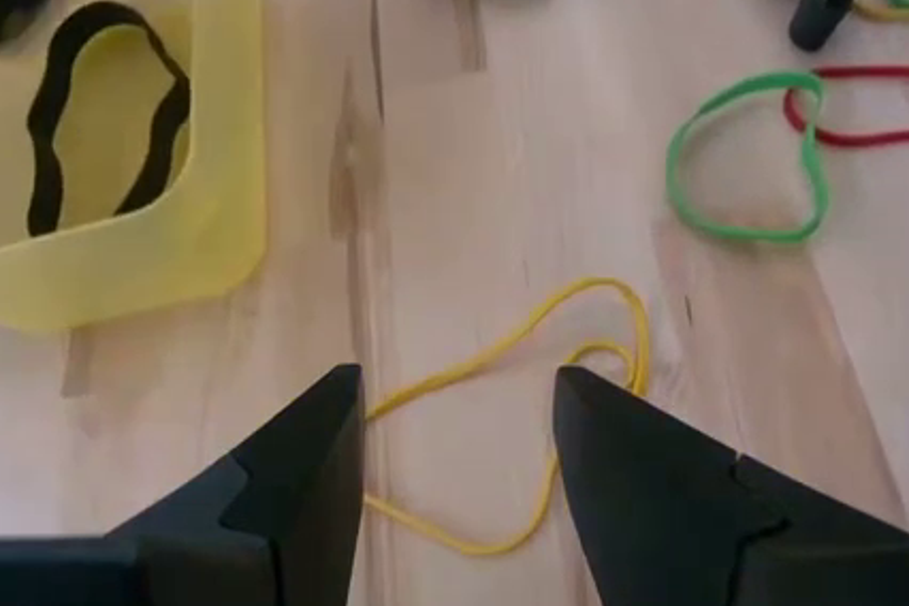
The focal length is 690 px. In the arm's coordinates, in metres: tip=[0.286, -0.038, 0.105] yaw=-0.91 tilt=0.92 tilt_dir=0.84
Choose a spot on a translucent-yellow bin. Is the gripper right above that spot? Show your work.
Translucent-yellow bin: at (97, 267)
Where the gripper would land: (520, 528)
Offset right in the picture ≈ -0.124 m
Offset up in the picture ≈ 0.077 m
Picture right, in the arm's axes = (cos(yaw), sin(yaw)) = (cos(-0.91), sin(-0.91)) = (0.614, -0.790)
Picture up, in the arm's axes = (-sin(yaw), cos(yaw)) = (0.790, 0.614)
Move = offset right * picture right + offset up * picture up = -0.124 * (0.614, -0.790) + 0.077 * (0.790, 0.614) = (-0.015, 0.145) m
New position = tip + move = (0.286, -0.038) + (-0.015, 0.145) = (0.271, 0.107) m
Length of the move = sqrt((-0.015)^2 + 0.145^2) = 0.146 m
Lined up (within 0.02 m)? 0.146 >= 0.02, so no
